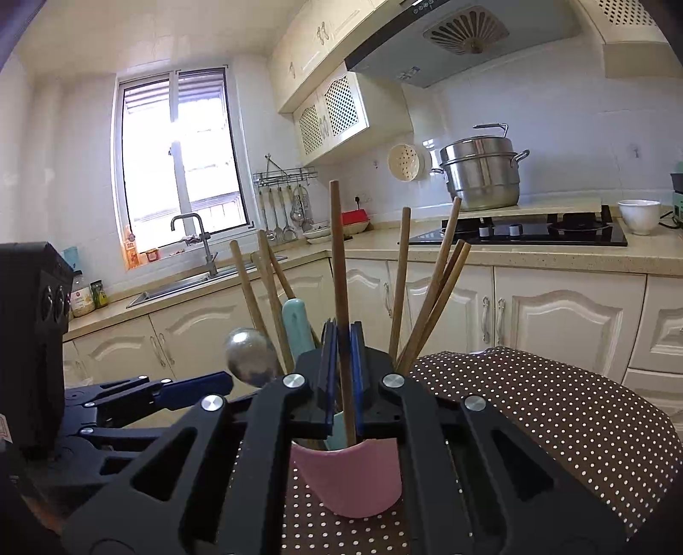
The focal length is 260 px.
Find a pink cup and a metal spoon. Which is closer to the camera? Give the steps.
Pink cup: pixel (357, 480), depth ≈ 12.8 cm
Metal spoon: pixel (278, 230), depth ≈ 169.1 cm
Compare the depths: 12.8 < 169.1
Closer to the camera: pink cup
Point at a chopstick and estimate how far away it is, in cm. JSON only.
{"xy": [342, 311], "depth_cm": 12.7}
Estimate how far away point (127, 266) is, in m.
1.19
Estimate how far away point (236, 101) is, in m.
1.50
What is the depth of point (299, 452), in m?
0.13
